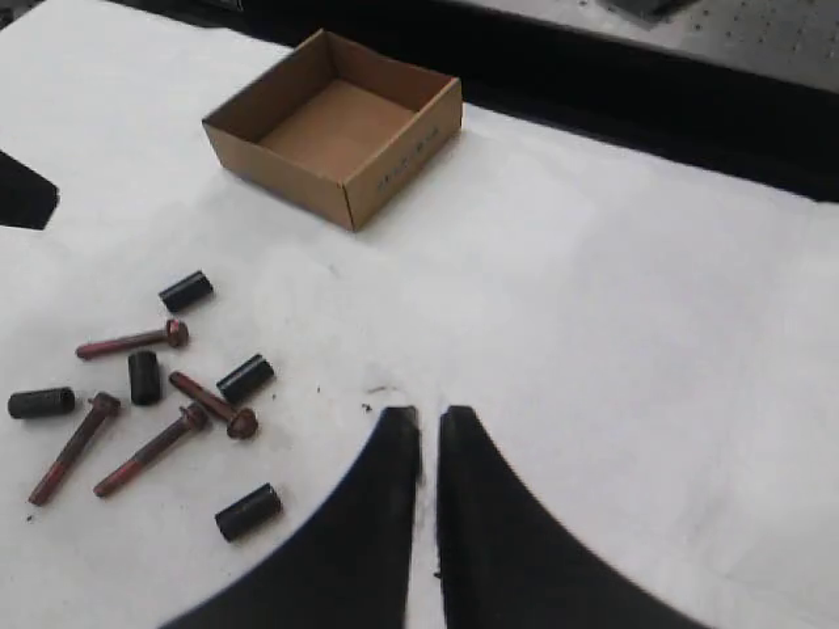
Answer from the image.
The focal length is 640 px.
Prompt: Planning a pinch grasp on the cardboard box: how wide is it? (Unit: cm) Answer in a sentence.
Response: Width-wise, the cardboard box comes in at 16 cm.

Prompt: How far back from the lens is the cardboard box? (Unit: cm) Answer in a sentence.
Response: Looking through the camera, the cardboard box is about 58 cm away.

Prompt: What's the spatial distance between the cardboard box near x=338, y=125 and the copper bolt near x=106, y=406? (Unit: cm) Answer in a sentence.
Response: The distance separating the cardboard box near x=338, y=125 and the copper bolt near x=106, y=406 is roughly 31 cm.

